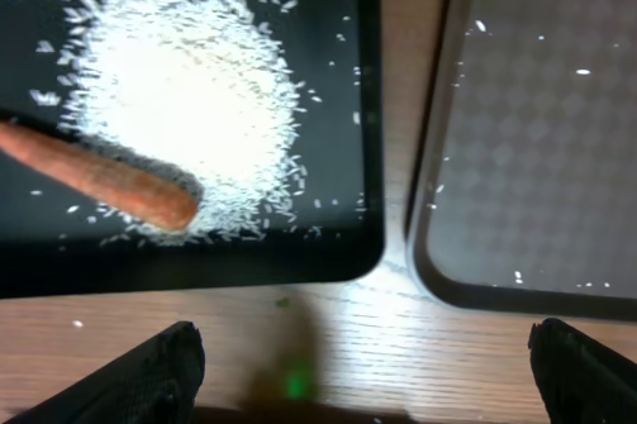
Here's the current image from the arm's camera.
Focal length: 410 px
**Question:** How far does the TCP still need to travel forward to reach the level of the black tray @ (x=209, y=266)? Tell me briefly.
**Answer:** About 0.137 metres, forward only.

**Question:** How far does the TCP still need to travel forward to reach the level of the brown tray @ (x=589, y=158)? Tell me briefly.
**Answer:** About 0.173 metres, forward only.

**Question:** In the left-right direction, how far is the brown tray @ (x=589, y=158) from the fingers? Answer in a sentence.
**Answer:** My estimate is 0.143 metres right.

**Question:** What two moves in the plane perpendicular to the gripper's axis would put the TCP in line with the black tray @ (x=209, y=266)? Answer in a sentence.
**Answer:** Go 0.095 metres left and 0.078 metres down.

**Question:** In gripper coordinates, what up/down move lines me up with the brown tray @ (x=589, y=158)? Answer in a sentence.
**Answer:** It's 0.021 metres down.

